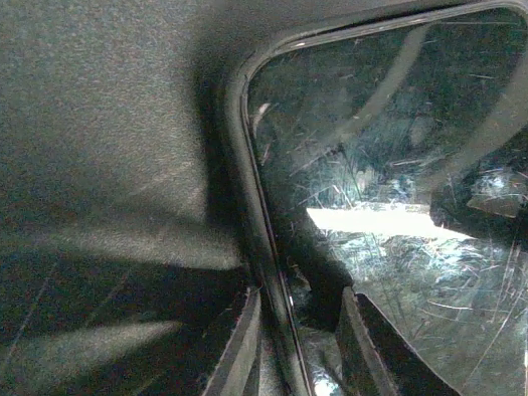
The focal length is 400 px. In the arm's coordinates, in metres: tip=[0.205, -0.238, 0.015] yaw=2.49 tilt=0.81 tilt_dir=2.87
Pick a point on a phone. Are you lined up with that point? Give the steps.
Phone: at (380, 132)
Spot straight below the gripper: (300, 314)
Offset right in the picture ≈ 0.017 m
Offset up in the picture ≈ 0.044 m
Picture right, in the arm's axes = (cos(yaw), sin(yaw)) = (cos(2.49), sin(2.49)) = (-0.795, 0.606)
Picture up, in the arm's axes = (-sin(yaw), cos(yaw)) = (-0.606, -0.795)
Move = offset right × picture right + offset up × picture up = 0.017 × (-0.795, 0.606) + 0.044 × (-0.606, -0.795) = (-0.040, -0.025) m
New position = tip + move = (0.205, -0.238) + (-0.040, -0.025) = (0.165, -0.263) m
Length of the move = √((-0.040)² + (-0.025)²) = 0.047 m
Lined up (within 0.02 m)? 0.047 ≥ 0.02, so no
